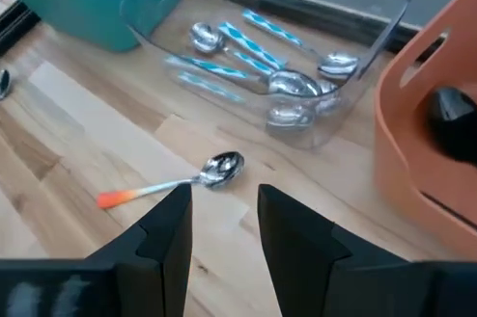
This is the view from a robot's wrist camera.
1. is the orange-handled spoon @ (223, 167) down or up from the orange bin @ (461, 67) in the photo? one word answer
Down
2. depth check: moving the teal-and-white handle @ (227, 28) to the orange bin @ (461, 67), does it go closer to the camera or farther from it?
Closer
3. What's the horizontal direction, as seen in this image, that the teal-and-white handle @ (227, 28) should be moved to line up with the gripper?
Left
4. Direction to move the orange bin @ (461, 67) so it's aligned with the gripper (right/left, image frame)?
Left
5. To reach the orange bin @ (461, 67), which way would the orange-handled spoon @ (223, 167) need to slide across the image, right or left?
Right
6. Looking from the orange-handled spoon @ (223, 167) in the image, is the teal-and-white handle @ (227, 28) up or down?
Up
